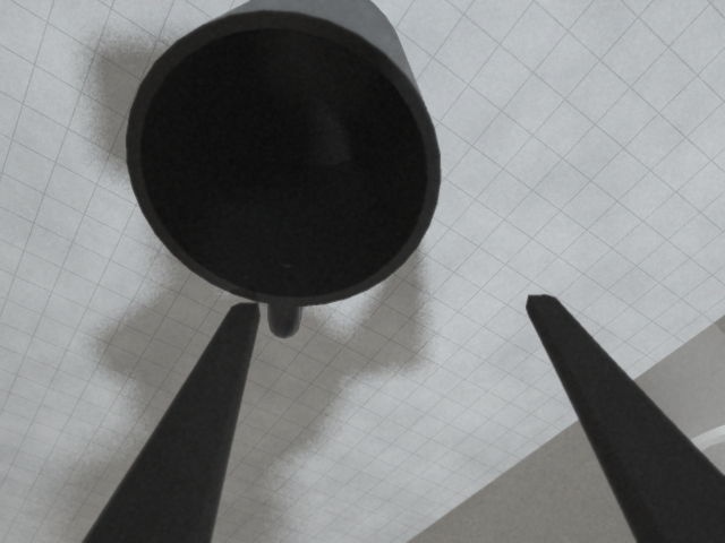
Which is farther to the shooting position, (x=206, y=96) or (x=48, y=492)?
(x=48, y=492)

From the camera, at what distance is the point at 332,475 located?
325 millimetres

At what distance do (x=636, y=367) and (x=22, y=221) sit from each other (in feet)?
1.035

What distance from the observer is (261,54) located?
0.178 meters

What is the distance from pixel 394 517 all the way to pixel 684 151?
0.960ft

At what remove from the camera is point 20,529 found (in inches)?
14.21

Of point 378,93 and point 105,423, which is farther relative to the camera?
point 105,423

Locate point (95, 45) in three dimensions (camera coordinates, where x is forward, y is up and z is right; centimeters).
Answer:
(18.0, 8.3, -9.7)

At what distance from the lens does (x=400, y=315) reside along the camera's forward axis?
0.250 metres

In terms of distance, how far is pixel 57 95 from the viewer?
0.190 m

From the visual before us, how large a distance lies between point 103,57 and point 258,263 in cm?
11.2

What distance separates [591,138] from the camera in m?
0.199

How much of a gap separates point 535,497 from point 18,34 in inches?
80.48

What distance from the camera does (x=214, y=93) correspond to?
160mm

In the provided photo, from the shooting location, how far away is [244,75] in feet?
0.597

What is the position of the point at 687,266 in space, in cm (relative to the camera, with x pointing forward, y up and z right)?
(23.4, 0.2, 15.4)

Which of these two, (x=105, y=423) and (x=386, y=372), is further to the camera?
(x=105, y=423)

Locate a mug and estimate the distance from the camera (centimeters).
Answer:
(286, 153), 19.8 centimeters
